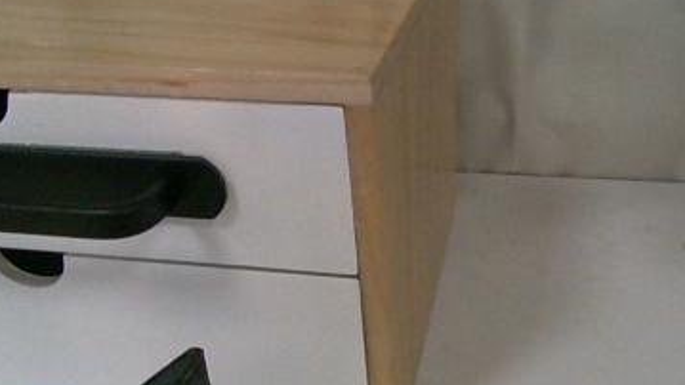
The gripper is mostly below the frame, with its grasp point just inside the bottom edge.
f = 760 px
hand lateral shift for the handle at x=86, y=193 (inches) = 5.8 to the left
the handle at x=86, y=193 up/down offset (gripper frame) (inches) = 3.0 down
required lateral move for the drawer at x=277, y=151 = left
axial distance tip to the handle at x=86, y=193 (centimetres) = 18.0
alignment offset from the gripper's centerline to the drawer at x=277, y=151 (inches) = 2.9 to the left and 2.5 down
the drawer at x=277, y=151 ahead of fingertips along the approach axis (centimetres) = 19.0
